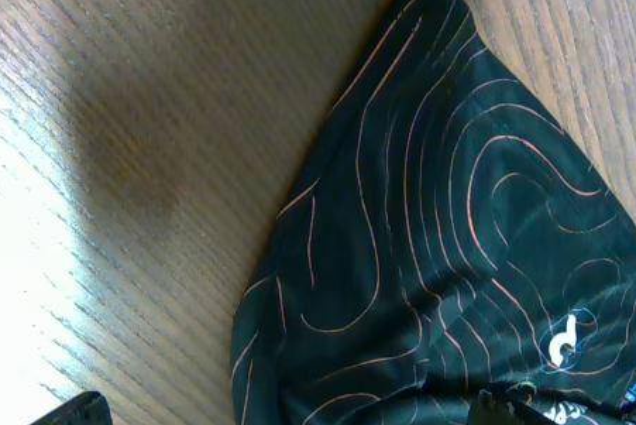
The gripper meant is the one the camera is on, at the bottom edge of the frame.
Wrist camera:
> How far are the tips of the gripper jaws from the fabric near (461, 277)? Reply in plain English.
Straight-line range from the fingertips to the fabric near (461, 277): 147 millimeters.
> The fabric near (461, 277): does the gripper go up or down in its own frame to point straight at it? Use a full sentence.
In the tool frame, the vertical direction toward the fabric near (461, 277) is down.
